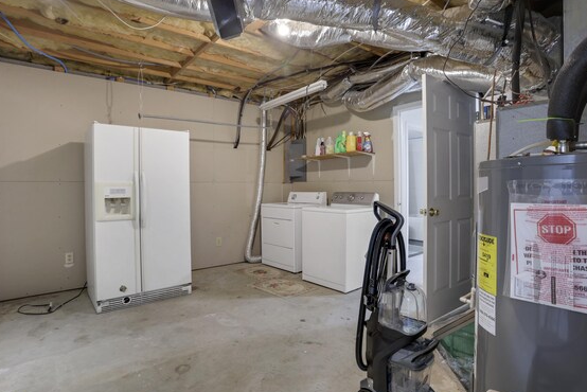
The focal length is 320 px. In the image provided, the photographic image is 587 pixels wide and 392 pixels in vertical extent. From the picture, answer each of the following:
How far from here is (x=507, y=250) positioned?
794mm

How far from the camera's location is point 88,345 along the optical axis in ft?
7.78

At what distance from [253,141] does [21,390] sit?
3.71 m

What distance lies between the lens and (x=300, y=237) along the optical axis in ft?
13.6

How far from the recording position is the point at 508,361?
81 cm

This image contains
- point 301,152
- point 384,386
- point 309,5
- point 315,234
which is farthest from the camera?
point 301,152

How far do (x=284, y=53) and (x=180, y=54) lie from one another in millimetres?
1111

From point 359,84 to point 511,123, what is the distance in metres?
2.47

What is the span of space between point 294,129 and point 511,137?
12.4 ft

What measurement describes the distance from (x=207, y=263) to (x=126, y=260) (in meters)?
1.48

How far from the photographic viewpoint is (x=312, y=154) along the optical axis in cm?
481

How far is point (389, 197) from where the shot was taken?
3837mm

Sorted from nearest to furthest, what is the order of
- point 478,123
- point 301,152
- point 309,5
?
point 309,5, point 478,123, point 301,152

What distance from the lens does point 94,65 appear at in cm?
360

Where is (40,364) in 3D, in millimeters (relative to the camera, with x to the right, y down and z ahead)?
(-1645, 1100, 2126)

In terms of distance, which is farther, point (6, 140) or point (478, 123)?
point (6, 140)

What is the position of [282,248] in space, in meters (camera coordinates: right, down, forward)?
(-0.15, 0.70, 4.30)

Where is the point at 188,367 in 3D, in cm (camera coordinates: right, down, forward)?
(-68, 110, 209)

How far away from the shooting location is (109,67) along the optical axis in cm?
364

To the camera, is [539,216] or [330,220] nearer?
[539,216]

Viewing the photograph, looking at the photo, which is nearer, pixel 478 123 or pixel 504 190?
pixel 504 190

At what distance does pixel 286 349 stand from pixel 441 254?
1.49 meters

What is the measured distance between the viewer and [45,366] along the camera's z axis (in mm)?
2114
